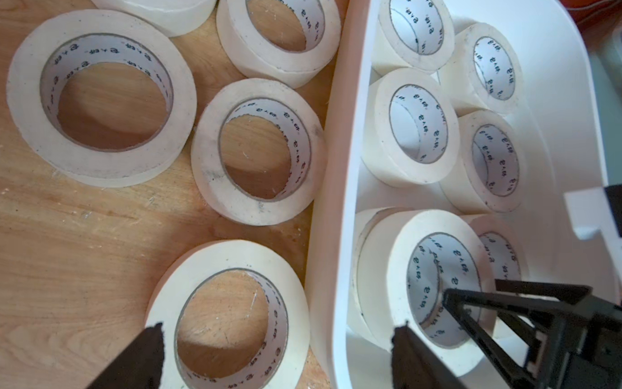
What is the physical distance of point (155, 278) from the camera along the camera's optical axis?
0.219m

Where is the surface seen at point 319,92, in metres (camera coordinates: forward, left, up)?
(0.312, -0.008, 0.099)

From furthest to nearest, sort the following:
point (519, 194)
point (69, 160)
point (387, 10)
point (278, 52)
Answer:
point (519, 194), point (387, 10), point (278, 52), point (69, 160)

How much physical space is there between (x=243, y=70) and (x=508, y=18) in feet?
1.167

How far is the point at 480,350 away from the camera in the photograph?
10.56 inches

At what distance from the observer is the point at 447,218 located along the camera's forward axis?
269 mm

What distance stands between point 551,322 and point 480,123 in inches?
8.33

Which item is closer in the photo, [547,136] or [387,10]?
[387,10]

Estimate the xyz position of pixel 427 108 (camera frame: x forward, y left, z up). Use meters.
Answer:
(0.349, -0.126, 0.090)

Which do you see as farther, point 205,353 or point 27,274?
point 205,353

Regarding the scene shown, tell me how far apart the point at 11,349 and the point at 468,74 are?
476 mm

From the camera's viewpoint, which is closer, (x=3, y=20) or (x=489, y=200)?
(x=3, y=20)

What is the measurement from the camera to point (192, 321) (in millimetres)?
229

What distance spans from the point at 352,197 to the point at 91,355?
200mm

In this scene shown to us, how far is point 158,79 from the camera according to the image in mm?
223

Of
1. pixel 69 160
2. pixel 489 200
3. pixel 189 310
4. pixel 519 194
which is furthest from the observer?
pixel 519 194

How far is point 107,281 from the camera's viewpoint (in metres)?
0.203

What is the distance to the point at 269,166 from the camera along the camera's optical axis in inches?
10.86

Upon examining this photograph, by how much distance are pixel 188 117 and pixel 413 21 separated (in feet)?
1.026

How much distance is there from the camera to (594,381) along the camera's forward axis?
0.667ft

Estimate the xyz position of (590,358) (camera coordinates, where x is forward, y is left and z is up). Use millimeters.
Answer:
(217, -167, -92)

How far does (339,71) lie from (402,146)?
0.388 ft

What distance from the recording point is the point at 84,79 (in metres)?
0.208
